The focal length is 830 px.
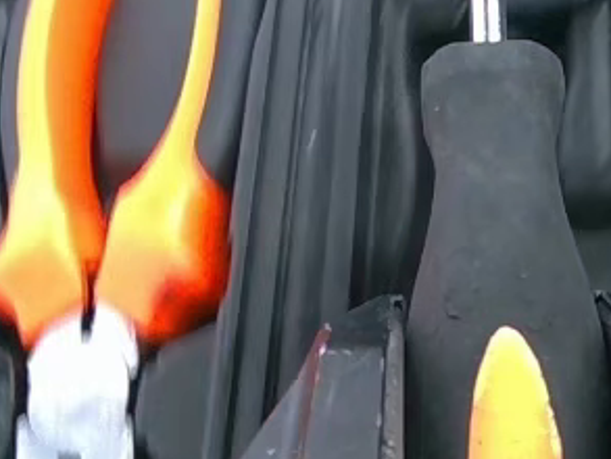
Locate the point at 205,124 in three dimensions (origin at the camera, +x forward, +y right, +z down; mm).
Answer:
(136, -15, -17)

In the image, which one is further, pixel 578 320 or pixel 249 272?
pixel 249 272

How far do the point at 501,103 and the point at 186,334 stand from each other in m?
0.061

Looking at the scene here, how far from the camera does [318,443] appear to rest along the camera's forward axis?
6.6 centimetres

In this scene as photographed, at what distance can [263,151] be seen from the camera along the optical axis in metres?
0.128

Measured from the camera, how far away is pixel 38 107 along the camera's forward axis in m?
0.150

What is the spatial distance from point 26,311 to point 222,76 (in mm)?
49

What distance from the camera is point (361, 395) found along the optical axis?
2.79 inches

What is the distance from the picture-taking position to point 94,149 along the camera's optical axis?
0.496 feet

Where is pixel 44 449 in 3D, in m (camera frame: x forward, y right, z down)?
(0.128, -0.039, 0.033)

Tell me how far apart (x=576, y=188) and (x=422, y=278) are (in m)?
0.042

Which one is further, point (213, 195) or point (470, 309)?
point (213, 195)

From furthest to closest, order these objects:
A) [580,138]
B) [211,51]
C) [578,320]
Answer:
[211,51]
[580,138]
[578,320]

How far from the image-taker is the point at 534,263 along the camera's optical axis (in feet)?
0.270

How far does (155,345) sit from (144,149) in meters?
0.036

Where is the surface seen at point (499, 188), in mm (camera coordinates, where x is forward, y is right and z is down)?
(88, 21, -4)

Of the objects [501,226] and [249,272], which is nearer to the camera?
[501,226]

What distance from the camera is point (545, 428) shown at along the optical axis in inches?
2.91

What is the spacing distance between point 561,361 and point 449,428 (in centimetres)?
1.3

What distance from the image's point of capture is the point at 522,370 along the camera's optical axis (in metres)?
0.077

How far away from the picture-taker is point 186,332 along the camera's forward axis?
0.421ft

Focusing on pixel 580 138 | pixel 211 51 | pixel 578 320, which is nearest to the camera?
pixel 578 320

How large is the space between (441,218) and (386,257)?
0.096 feet
